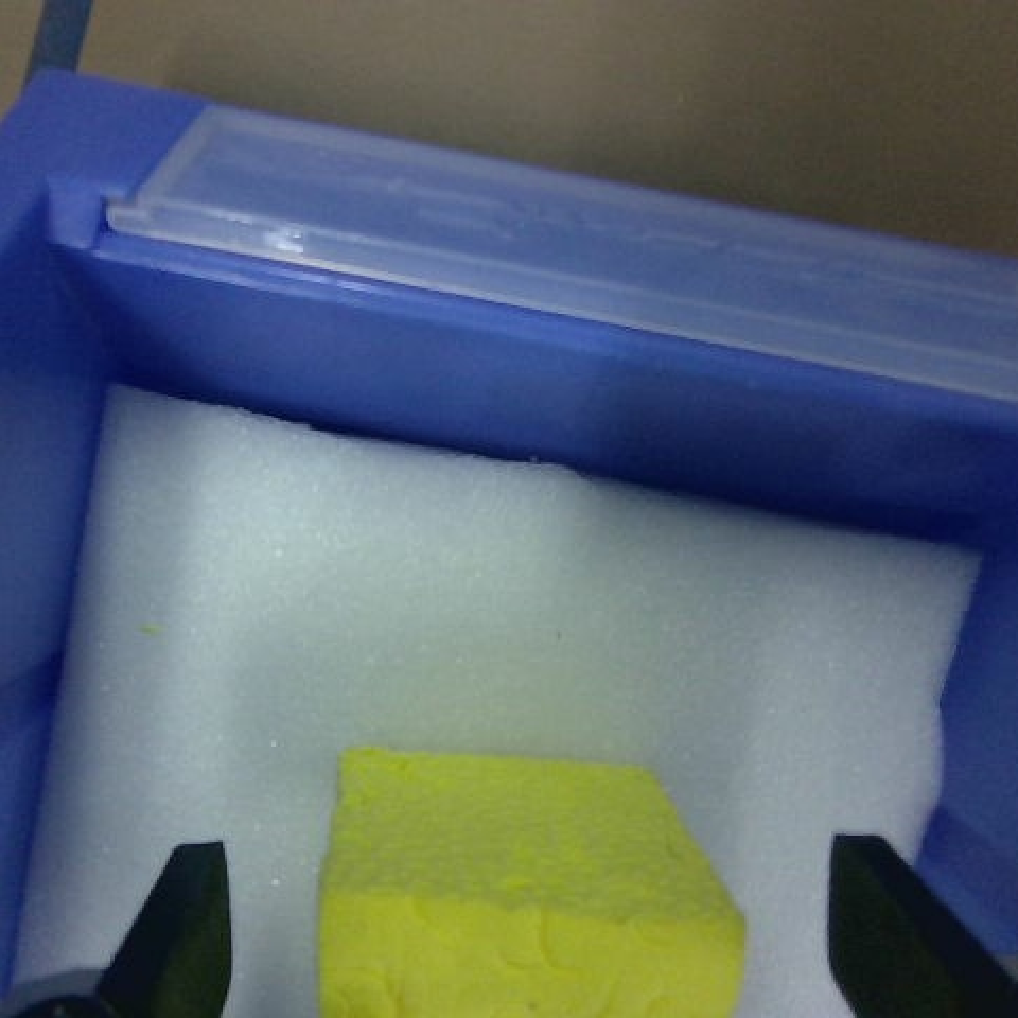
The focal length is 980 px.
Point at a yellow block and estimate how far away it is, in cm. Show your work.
Position in the image: (497, 885)
Edges: (323, 883), (720, 883)
Size in the image = 720 - 323 = 397 px
True size: about 5.7 cm
Distance = focal length * true size / size in the image = 980 * 5.7 / 397 = 14.1 cm
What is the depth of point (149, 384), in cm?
18.4
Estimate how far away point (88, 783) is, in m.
0.184
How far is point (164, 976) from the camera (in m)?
0.110
